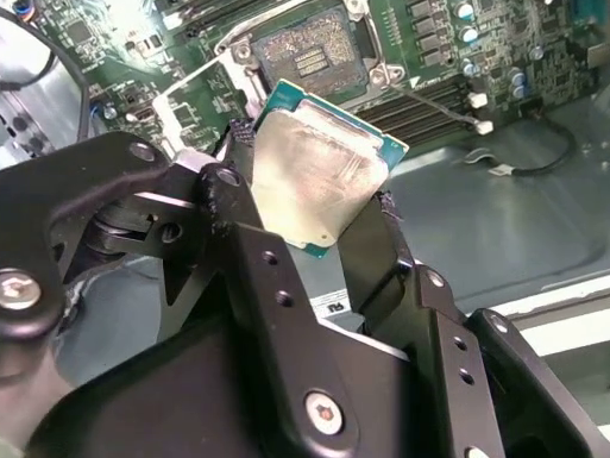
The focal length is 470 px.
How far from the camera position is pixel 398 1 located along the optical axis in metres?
0.268

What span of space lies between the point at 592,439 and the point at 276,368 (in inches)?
2.57

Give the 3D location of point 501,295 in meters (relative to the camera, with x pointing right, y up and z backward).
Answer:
(0.090, -0.031, -0.225)

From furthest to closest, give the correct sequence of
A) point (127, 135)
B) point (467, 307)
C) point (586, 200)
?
point (586, 200) → point (467, 307) → point (127, 135)

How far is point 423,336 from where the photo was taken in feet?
0.319

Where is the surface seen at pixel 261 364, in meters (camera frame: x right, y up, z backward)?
(-0.006, -0.019, -0.067)

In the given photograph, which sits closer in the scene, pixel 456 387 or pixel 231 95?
pixel 456 387

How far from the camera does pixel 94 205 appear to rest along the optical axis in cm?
8.3

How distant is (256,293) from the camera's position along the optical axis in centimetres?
7.6

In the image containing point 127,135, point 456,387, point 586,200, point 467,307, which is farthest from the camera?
point 586,200

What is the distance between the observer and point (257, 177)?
0.144 m

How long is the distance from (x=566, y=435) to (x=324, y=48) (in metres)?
0.242

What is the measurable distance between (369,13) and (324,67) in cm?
4.0

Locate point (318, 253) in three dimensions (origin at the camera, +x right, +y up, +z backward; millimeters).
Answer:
(4, -9, -166)

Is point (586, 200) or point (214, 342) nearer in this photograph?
point (214, 342)

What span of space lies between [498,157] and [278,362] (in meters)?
0.274

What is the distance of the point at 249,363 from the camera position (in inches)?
2.76

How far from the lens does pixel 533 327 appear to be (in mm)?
217

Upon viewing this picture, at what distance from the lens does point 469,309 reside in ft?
0.734

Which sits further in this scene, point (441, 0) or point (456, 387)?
point (441, 0)

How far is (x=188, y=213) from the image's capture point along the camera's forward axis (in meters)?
0.104

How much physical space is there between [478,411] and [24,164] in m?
0.087

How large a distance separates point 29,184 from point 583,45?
304mm
